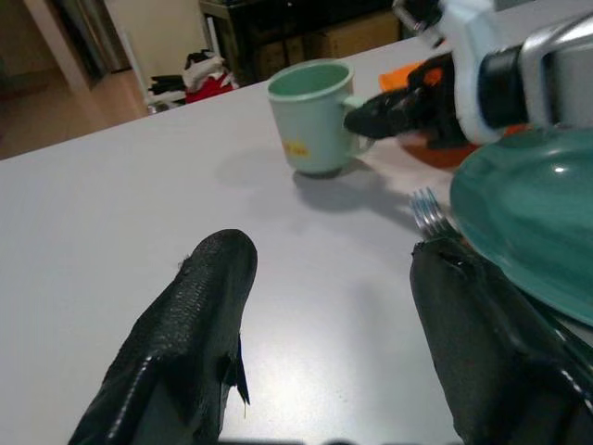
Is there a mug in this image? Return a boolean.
true
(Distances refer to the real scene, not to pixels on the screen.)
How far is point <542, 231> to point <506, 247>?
~36 mm
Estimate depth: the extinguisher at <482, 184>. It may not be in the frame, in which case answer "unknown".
unknown
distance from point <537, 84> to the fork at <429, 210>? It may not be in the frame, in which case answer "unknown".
About 129 mm, straight-line.
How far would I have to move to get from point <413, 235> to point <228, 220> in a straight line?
Just about 168 mm.
